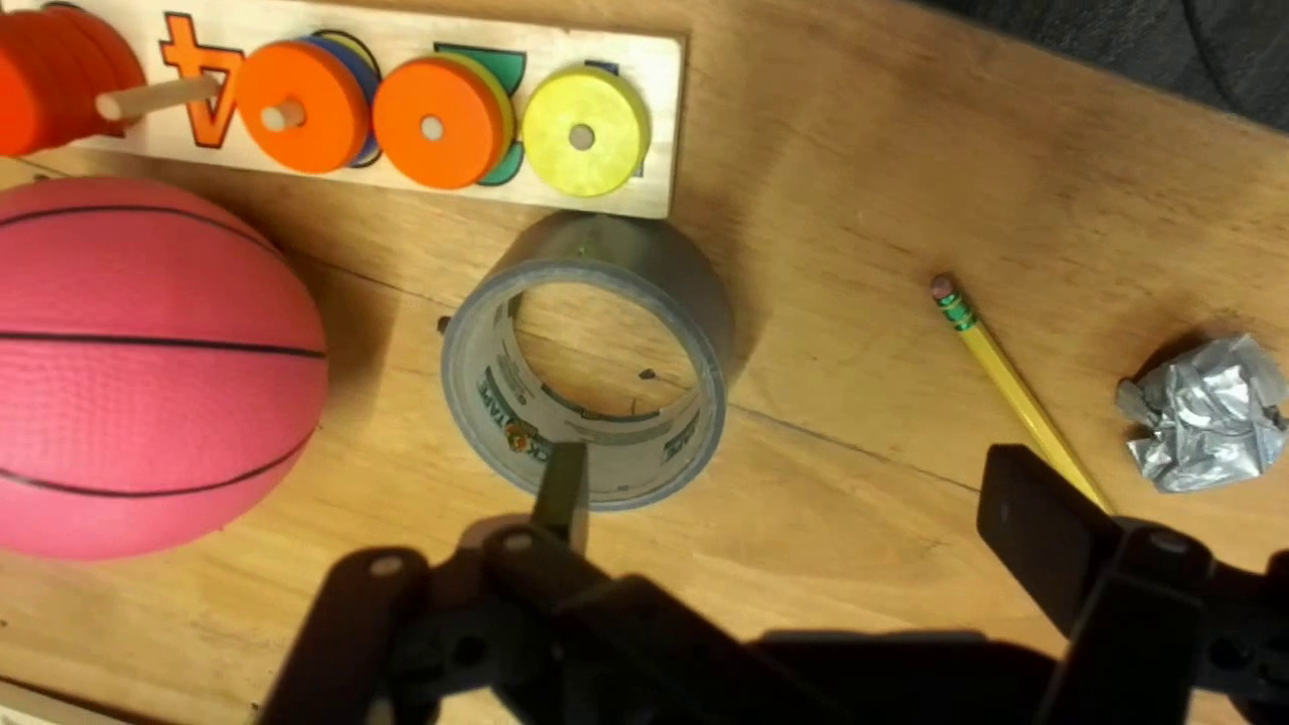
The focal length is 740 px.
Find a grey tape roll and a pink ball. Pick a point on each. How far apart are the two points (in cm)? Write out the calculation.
Grey tape roll: pixel (632, 258), depth ≈ 21.5 cm
Pink ball: pixel (163, 343), depth ≈ 20.2 cm
Offset across the image ≈ 13.0 cm
Depth offset = 21.5 − 20.2 = 1.3 cm
Total distance = √(offset across the image² + depth offset²) = √(13.0² + 1.3²) = 13.1 cm
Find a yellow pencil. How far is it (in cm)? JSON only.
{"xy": [973, 333], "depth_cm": 24.2}
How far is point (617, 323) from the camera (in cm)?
26.8
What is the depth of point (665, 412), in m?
0.280
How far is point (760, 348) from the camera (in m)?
0.265
